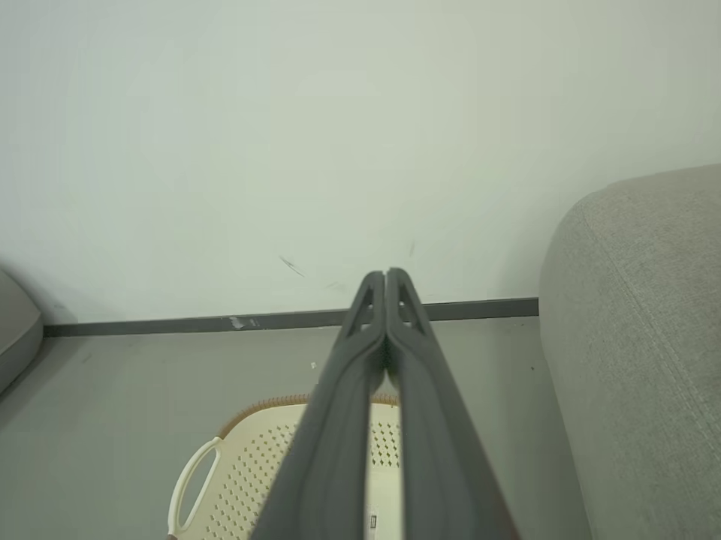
Quick one: depth of the spot at pixel (251,209)?
Close to 68.5 cm.

Say the depth of the spot at pixel (561,292).
Close to 40.2 cm.

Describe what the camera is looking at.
The view shows a plain pale wall with a dark strip along its base, above a grey floor. A cream basket sits on the floor, partly hidden behind the dark gripper fingers in the middle. Grey padded furniture shows at the left and right edges.

Which is closer: the spot at pixel (236,131), the spot at pixel (663,102)?
The closer one is the spot at pixel (663,102).

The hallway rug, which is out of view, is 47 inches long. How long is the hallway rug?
47 inches

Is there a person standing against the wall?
No, nobody is there.

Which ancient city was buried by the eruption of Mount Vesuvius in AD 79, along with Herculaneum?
Pompeii was buried by that eruption.

nearer the camera? the basket seen at (254,458) or the spot at pixel (300,197)
The basket seen at (254,458) is closer.

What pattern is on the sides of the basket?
Rows of small holes

